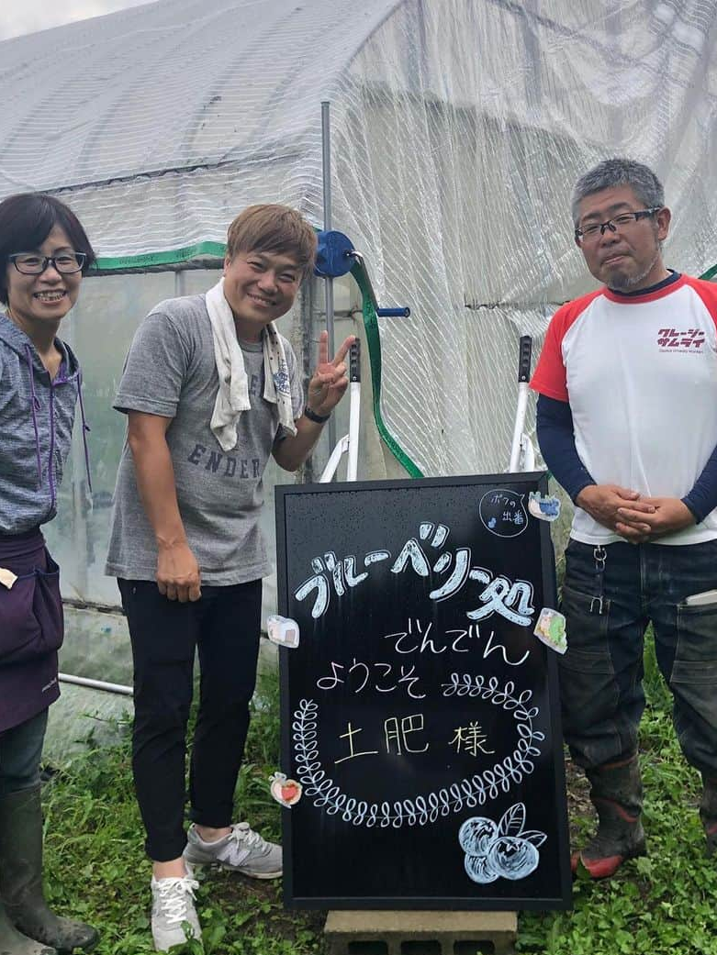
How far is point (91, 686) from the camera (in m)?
4.430
